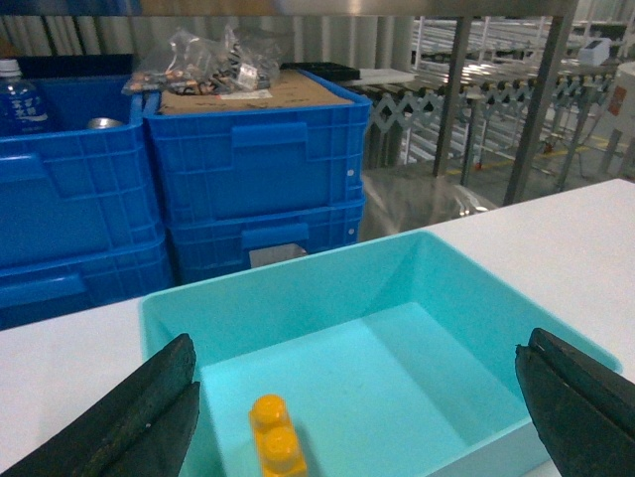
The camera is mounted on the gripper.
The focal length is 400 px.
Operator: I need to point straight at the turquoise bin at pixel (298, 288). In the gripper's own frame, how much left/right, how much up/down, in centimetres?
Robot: You'd move 3.7cm left and 18.0cm down.
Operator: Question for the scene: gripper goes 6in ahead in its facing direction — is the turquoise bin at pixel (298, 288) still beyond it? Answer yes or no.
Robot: Yes.
